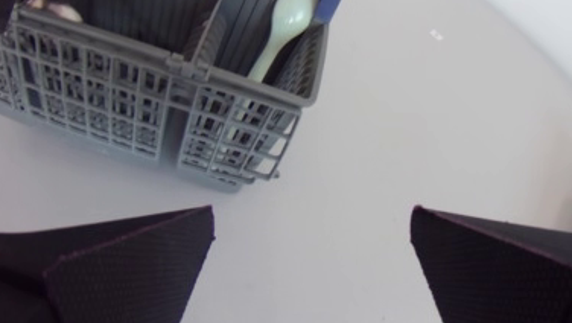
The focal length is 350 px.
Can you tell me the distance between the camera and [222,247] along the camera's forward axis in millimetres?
230

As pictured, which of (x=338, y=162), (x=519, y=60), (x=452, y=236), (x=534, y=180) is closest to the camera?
(x=452, y=236)

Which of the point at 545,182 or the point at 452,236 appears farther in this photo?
the point at 545,182

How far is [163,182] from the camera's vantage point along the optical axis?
0.792 feet

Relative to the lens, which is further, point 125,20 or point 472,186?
point 472,186

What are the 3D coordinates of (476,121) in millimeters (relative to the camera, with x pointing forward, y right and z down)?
(354, 219, -43)

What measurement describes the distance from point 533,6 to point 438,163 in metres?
0.477

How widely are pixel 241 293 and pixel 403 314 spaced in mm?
120

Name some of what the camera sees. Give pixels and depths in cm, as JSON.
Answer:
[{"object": "basket", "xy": [133, 83], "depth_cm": 16.4}]

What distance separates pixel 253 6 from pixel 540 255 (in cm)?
20.9

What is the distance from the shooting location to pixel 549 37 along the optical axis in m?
0.498

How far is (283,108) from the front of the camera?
0.162 meters

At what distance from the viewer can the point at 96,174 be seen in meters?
0.231

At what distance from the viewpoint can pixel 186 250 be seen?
90mm

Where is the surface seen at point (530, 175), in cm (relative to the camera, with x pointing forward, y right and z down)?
(33.4, 28.4, 2.4)

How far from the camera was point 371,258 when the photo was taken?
0.816ft

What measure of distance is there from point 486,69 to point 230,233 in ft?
1.338

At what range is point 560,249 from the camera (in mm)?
46
